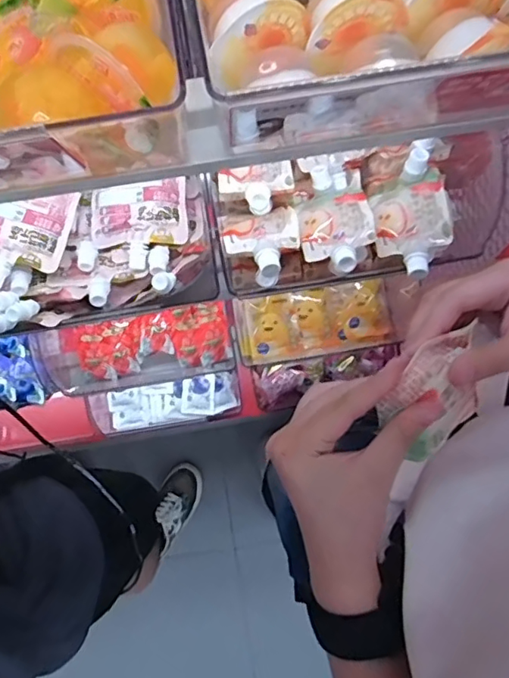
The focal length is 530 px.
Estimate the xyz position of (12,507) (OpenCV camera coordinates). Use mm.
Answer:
(-260, 181, 564)

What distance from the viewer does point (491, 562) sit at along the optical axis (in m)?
0.268

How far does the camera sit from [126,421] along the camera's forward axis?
37.55 inches

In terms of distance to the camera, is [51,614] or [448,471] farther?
[51,614]

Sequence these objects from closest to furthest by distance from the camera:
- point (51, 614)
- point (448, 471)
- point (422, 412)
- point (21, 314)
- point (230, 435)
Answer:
point (422, 412)
point (448, 471)
point (21, 314)
point (51, 614)
point (230, 435)

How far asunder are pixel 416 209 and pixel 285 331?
0.359 metres

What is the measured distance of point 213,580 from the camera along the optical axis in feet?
5.455

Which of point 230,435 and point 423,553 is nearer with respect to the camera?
point 423,553

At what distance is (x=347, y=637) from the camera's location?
297mm

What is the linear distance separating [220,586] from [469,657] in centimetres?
157.7

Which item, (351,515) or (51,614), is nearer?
(351,515)

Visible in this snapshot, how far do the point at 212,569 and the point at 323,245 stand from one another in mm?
1436

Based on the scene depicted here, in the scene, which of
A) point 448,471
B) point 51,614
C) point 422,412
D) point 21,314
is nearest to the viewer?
point 422,412

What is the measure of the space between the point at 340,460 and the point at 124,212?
1.092 ft

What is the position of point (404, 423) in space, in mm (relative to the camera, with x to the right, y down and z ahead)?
(80, 45, 281)

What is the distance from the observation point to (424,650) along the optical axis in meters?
0.267

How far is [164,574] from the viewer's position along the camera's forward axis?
1651mm

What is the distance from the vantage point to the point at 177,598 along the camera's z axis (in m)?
1.669

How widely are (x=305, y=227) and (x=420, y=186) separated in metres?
0.114

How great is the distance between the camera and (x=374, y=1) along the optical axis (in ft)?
0.918

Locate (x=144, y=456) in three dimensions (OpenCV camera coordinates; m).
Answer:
(-0.306, 0.327, 1.458)

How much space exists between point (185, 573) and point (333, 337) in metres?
1.162

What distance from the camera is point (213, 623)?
167.5 cm
